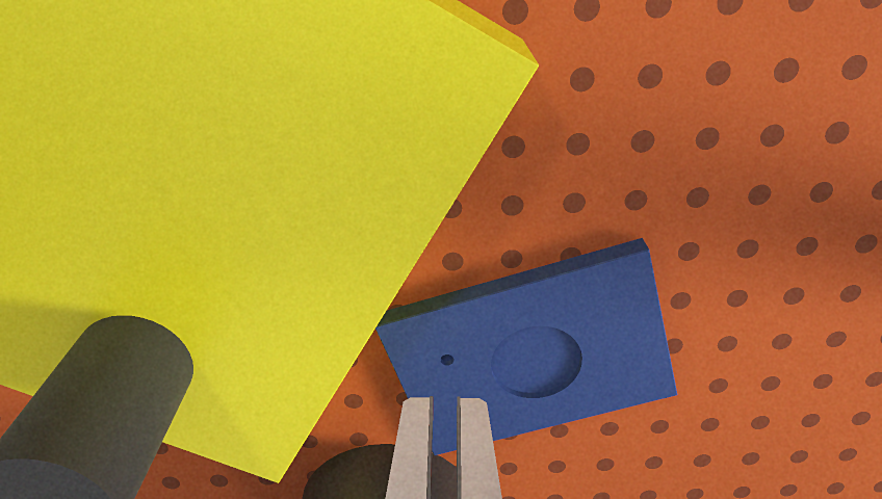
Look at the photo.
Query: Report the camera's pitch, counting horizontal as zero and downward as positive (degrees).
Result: 61 deg
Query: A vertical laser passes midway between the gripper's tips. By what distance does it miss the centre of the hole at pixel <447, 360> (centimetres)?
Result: 9.1 centimetres
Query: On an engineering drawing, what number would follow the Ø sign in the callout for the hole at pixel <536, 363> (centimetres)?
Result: 4.0 centimetres
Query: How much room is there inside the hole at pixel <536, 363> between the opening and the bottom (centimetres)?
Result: 0.4 centimetres
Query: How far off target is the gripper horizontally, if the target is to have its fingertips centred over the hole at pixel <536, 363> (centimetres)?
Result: 10.3 centimetres
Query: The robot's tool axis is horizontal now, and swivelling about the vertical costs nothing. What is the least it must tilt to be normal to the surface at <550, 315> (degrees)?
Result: 90 deg
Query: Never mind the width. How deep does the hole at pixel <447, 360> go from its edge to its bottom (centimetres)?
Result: 0.3 centimetres
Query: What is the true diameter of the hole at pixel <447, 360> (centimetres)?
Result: 0.6 centimetres
